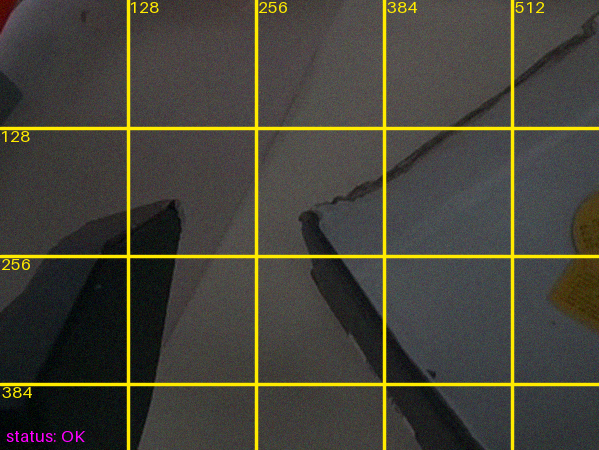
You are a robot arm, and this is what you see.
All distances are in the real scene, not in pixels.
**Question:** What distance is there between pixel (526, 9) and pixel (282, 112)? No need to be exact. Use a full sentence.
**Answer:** The real-world distance between pixel (526, 9) and pixel (282, 112) is approximately 14 centimetres.

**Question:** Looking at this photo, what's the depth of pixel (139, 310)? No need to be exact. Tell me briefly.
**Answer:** The image puts pixel (139, 310) at a depth of 8 centimetres.

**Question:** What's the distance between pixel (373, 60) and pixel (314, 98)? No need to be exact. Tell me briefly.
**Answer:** Going straight from pixel (373, 60) to pixel (314, 98) covers 4 centimetres.

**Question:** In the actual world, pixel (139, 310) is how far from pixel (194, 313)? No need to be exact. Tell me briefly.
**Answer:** distance from pixel (139, 310) to pixel (194, 313) is roughly 22 centimetres

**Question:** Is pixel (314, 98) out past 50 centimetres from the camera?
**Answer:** no

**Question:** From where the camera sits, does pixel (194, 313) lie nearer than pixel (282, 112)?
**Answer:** yes

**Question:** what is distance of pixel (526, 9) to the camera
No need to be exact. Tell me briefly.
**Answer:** From the lens, pixel (526, 9) is about 33 centimetres away.

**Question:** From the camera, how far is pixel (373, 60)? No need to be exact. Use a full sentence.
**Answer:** From the viewpoint of this photo, pixel (373, 60) is 35 centimetres away.

